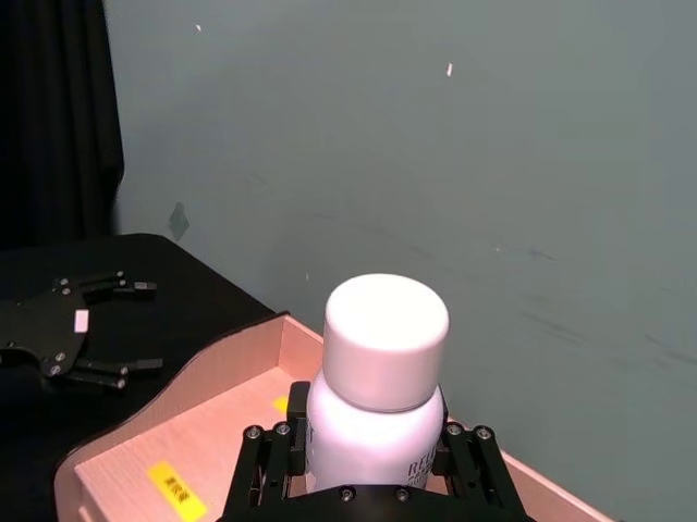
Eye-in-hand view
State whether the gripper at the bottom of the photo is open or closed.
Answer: The gripper is closed around a white bottle.
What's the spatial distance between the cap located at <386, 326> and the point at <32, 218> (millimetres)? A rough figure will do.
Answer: ~1017mm
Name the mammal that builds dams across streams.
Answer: The beaver
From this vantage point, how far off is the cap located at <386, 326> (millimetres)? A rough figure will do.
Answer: ~112mm
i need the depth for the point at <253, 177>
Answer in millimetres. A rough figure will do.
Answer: ~628mm
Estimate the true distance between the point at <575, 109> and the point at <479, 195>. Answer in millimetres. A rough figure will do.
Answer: ~106mm
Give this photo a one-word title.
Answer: Grasp
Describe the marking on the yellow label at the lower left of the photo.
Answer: Dark printed characters
